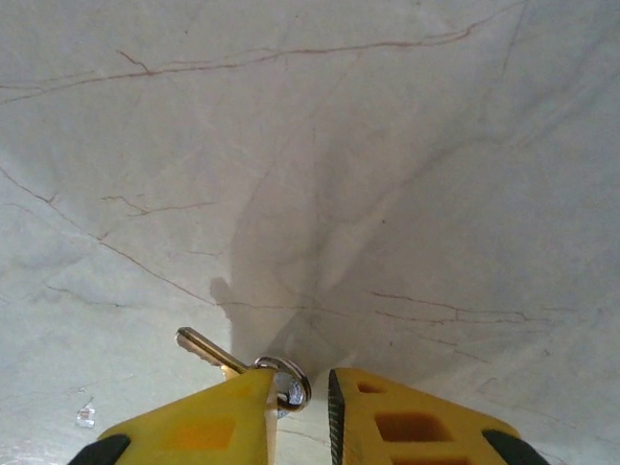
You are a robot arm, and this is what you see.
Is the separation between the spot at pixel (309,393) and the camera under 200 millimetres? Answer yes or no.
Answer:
Yes
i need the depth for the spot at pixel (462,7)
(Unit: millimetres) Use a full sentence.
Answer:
The spot at pixel (462,7) appears at a camera distance of 70 millimetres.
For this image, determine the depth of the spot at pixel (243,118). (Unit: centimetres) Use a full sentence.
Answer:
Measured from the camera, the spot at pixel (243,118) is 8.1 centimetres away.
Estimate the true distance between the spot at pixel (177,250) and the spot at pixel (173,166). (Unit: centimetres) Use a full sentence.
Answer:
The real-world distance between the spot at pixel (177,250) and the spot at pixel (173,166) is approximately 1.9 centimetres.
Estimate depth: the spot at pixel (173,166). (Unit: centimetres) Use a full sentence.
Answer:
Along the camera's viewing axis, the spot at pixel (173,166) is 8.6 centimetres out.
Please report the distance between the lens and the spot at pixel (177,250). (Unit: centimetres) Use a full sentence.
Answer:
The distance from the camera to the spot at pixel (177,250) is 9.2 centimetres.
